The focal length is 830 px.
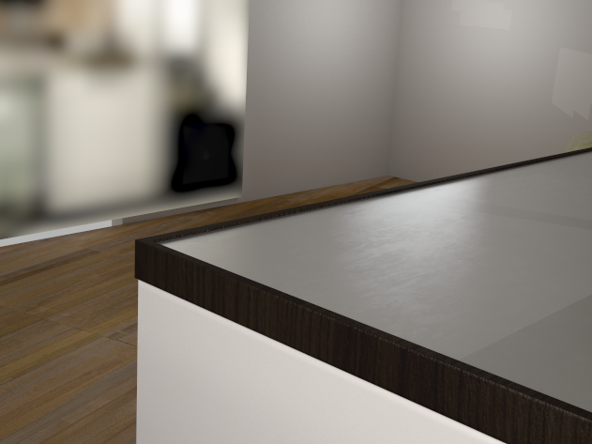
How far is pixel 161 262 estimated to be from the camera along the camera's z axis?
108 centimetres

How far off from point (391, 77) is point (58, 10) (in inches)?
122

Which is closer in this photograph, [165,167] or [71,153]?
[71,153]

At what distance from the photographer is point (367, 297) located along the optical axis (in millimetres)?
960

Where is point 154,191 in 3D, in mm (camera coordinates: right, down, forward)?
(-902, -194, 5374)

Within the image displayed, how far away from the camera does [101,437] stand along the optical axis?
9.27 feet

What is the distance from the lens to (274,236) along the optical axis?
118 centimetres

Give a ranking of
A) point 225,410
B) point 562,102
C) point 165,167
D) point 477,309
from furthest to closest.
1. point 562,102
2. point 165,167
3. point 225,410
4. point 477,309

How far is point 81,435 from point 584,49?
14.5 feet

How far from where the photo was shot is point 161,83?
5221 millimetres

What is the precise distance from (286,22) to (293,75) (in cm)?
39

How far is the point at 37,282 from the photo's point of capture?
4217mm

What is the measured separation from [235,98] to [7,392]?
3022mm

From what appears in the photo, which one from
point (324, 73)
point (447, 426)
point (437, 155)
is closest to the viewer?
point (447, 426)

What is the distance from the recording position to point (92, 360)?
3.38 meters

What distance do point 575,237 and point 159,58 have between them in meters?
4.25

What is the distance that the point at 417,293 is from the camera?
0.98m

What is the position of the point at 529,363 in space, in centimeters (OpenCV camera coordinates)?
(23, 14, 80)

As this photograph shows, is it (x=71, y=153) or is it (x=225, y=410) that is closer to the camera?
(x=225, y=410)

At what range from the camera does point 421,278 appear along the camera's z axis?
1.03m

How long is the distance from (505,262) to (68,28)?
4.06 m

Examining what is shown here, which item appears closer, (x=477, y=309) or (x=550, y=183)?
(x=477, y=309)

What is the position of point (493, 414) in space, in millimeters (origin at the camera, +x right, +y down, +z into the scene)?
(180, 174, 756)
